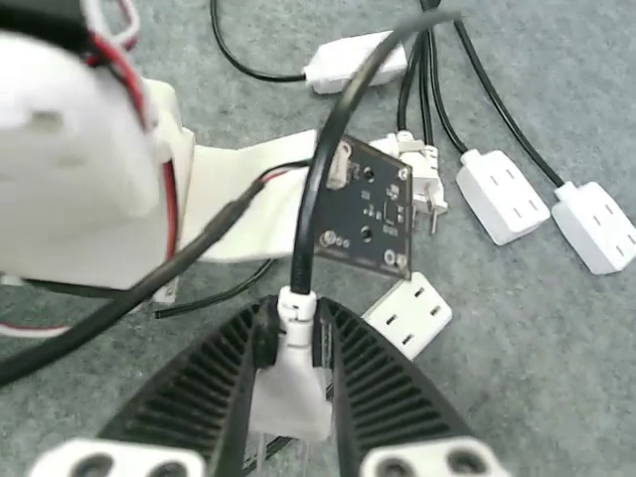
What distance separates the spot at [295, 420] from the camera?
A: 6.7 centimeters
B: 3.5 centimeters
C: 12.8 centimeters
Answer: C
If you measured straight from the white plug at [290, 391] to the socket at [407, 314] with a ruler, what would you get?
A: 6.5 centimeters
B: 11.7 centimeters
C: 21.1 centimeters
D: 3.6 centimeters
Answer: B
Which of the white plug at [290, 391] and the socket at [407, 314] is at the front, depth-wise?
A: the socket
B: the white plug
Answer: B
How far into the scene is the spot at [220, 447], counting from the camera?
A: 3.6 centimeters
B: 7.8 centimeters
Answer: B
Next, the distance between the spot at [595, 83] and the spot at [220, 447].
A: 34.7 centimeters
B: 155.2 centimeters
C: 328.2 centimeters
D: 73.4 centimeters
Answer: A
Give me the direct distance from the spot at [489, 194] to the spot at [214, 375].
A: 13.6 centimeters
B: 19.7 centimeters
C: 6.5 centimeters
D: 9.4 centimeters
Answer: B
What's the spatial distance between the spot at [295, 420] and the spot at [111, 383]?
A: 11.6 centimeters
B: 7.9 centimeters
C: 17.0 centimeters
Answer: A
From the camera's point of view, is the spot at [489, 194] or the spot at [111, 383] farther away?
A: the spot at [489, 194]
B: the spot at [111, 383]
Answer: A
